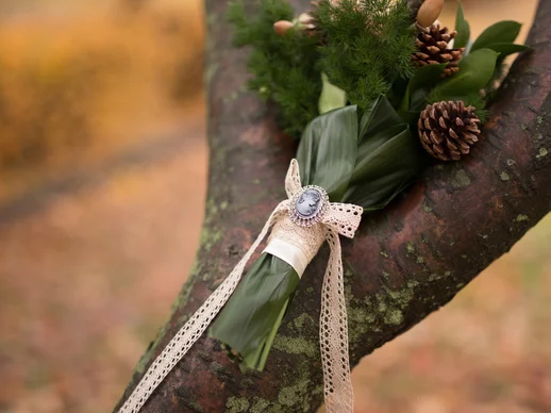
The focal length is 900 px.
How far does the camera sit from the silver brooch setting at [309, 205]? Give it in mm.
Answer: Approx. 665 millimeters
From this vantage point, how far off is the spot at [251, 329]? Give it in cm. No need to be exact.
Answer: Approx. 65 centimeters
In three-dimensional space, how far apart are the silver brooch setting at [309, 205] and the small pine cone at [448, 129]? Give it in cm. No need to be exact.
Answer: Approx. 12 centimeters
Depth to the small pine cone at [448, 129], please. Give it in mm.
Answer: Approx. 676 millimeters
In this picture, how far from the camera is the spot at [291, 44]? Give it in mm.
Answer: Approx. 768 millimeters
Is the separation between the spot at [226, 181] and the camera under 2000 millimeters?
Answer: Yes
